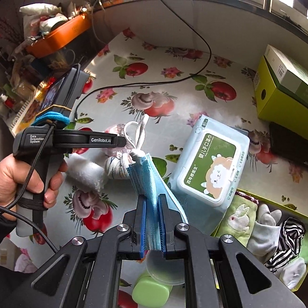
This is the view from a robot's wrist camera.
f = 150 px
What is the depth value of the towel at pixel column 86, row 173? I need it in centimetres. Estimated at 24.4 centimetres.
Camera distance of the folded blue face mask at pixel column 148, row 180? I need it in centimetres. Roughly 11.4 centimetres from the viewpoint.
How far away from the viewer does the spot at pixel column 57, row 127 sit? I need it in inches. It's about 5.1 inches away.
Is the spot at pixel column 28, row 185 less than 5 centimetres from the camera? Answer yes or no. no
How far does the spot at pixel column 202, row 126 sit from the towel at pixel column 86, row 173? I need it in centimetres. Around 21.2 centimetres, point to point.
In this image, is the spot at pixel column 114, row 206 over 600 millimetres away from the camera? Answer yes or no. no
